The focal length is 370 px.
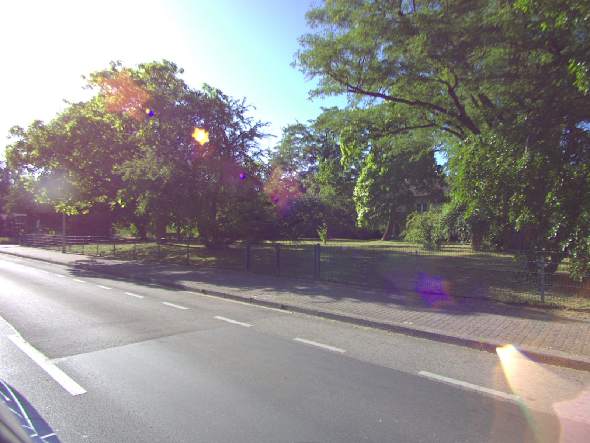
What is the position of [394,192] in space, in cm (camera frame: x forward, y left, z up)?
(2934, -805, 222)

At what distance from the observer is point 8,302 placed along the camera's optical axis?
26.1ft

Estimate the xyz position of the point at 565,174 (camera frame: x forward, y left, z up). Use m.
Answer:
(7.65, -5.81, 0.99)

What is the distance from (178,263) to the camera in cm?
1613

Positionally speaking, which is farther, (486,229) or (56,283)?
(486,229)

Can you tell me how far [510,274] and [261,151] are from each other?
11513mm

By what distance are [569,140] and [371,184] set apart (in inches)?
894

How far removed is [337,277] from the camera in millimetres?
10725

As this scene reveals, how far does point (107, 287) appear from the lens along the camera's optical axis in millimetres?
11030

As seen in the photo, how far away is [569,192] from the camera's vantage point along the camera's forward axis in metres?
8.31

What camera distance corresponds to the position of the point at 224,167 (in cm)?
1543

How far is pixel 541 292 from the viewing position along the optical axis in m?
7.36

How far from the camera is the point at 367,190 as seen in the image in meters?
30.3

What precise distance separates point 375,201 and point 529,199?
22.9m

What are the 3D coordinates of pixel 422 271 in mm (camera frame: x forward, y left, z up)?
(10054, -3519, -1345)

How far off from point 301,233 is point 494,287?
448 inches

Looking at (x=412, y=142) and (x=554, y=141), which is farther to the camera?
(x=412, y=142)

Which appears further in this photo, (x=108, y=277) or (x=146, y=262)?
(x=146, y=262)

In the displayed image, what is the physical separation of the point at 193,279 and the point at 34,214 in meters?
33.4

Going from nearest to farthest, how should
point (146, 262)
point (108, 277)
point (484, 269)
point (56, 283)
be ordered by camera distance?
point (484, 269), point (56, 283), point (108, 277), point (146, 262)

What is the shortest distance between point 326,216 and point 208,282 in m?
9.17

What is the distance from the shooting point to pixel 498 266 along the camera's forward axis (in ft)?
31.8

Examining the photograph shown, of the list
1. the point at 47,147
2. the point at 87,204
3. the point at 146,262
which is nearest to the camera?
the point at 146,262
